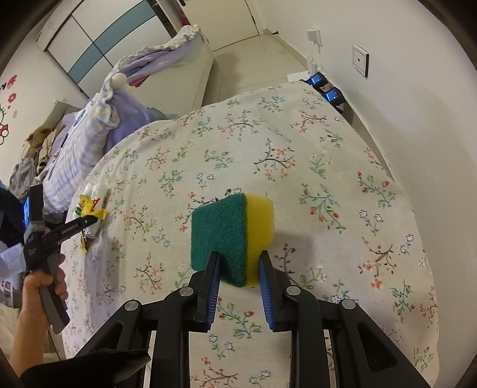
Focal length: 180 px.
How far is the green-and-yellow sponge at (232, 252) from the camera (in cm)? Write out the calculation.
Real size ≈ 5.9 cm
Edges: (232, 195), (232, 284)
Size in the image = 284 − 195 = 89 px
Depth = focal length × real size / size in the image = 180 × 5.9 / 89 = 11.9 cm
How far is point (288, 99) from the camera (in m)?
0.252
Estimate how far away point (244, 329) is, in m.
0.147
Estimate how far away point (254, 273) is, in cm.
10.9
